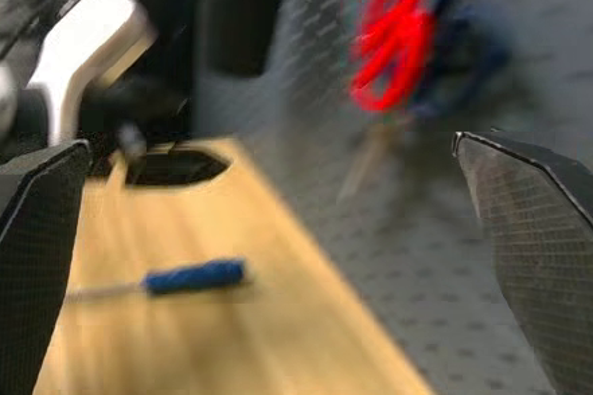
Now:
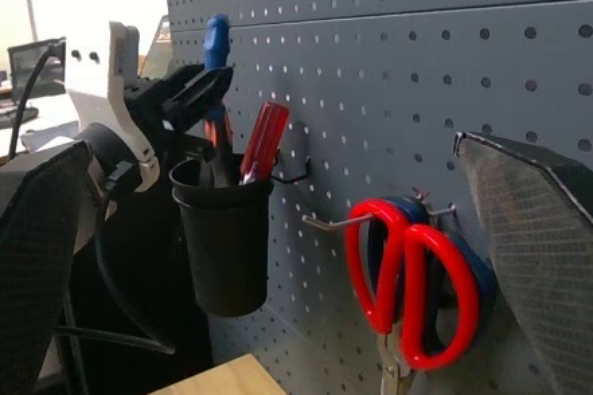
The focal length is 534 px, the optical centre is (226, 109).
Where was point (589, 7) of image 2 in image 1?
out of view
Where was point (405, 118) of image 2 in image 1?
out of view
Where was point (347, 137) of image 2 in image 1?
out of view
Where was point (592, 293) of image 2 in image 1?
on the gripper
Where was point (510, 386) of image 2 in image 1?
hidden
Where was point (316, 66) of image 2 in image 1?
out of view
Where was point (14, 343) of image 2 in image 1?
on the gripper
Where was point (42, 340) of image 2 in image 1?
on the gripper
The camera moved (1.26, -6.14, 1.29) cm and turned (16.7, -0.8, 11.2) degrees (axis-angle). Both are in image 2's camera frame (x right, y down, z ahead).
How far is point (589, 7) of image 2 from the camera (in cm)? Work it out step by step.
Match in image 1: out of view, so can't triangulate
Estimated depth ~ 20.6 cm
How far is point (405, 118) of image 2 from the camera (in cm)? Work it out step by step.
Match in image 1: out of view, so can't triangulate
Estimated depth ~ 31.0 cm
